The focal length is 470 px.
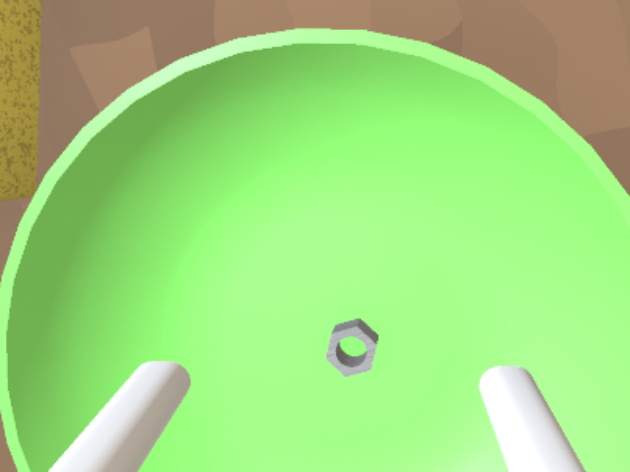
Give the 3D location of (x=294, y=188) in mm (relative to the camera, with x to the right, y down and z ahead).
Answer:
(-5, -14, 133)

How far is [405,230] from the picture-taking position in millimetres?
129

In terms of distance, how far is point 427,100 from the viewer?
105 millimetres

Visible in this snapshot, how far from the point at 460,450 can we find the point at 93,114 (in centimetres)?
14.4

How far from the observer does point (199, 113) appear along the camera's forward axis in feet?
0.382

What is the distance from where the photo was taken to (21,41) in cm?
13.8

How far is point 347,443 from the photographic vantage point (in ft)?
0.472

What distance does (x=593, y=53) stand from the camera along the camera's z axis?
113 millimetres

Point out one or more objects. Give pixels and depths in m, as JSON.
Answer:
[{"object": "nut", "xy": [343, 357], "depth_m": 0.136}, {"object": "bowl", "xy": [307, 239], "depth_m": 0.135}]

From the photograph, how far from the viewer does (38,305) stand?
0.129 m

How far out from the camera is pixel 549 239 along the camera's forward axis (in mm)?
110

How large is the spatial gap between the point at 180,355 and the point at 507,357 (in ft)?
0.307

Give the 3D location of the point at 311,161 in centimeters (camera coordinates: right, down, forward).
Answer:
(0.0, -2.1, 12.8)
